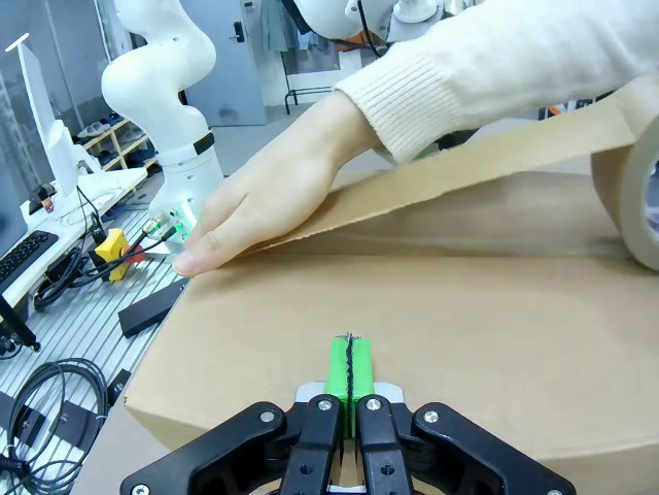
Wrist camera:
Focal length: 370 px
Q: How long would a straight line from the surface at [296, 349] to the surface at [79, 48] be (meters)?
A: Straight line: 3.405 m.
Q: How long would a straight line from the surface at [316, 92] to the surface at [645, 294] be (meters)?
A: Straight line: 4.234 m.
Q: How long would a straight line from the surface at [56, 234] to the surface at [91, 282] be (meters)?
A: Straight line: 0.252 m.
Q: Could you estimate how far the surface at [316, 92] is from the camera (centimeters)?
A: It's about 394.0 cm away.
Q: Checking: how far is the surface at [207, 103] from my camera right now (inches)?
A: I'd say 148.0 in.
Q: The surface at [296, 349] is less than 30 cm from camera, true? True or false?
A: true
